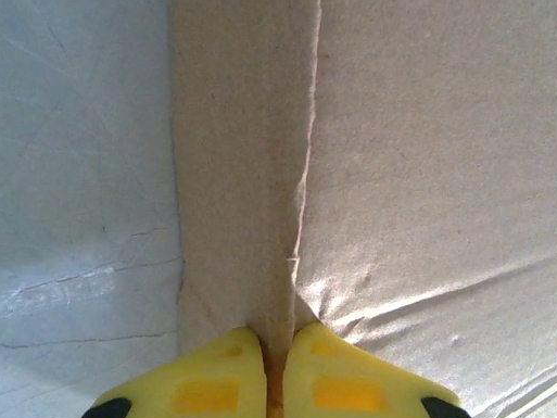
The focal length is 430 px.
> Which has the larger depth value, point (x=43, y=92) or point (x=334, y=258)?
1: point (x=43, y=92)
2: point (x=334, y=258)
2: point (x=334, y=258)
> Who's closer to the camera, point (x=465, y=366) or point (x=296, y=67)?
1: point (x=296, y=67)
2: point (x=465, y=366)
1: point (x=296, y=67)
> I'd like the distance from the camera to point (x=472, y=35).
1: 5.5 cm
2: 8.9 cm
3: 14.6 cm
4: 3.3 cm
3: 14.6 cm
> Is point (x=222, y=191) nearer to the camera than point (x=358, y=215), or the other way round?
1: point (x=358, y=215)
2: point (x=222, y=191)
2: point (x=222, y=191)
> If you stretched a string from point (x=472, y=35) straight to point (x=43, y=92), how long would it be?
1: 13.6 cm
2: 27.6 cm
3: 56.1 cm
1: 13.6 cm
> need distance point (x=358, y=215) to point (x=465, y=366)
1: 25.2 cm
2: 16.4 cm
2: 16.4 cm
